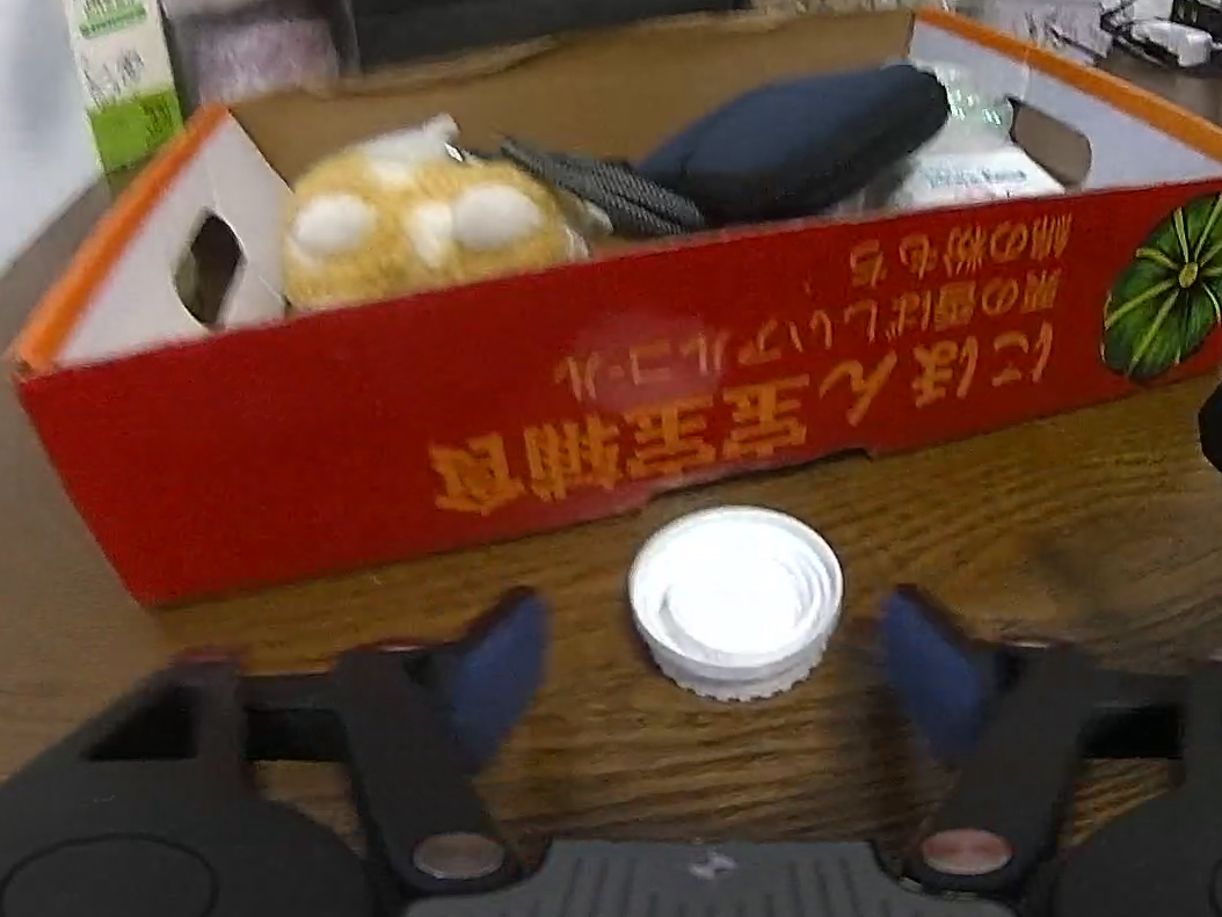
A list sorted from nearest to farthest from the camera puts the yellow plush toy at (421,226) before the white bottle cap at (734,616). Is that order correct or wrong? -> Wrong.
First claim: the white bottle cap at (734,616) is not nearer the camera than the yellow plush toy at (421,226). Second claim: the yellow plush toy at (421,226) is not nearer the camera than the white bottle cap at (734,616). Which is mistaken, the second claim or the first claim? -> The first claim.
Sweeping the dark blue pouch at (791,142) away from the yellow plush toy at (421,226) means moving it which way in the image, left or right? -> Right.
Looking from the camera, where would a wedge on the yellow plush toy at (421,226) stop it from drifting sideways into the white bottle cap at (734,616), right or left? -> Right.
